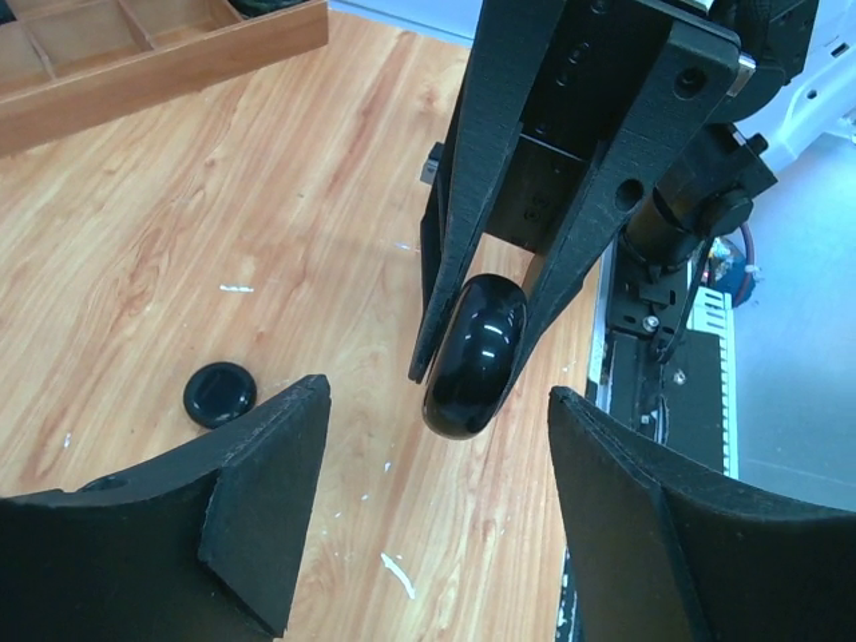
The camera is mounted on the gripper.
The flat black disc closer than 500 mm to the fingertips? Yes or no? yes
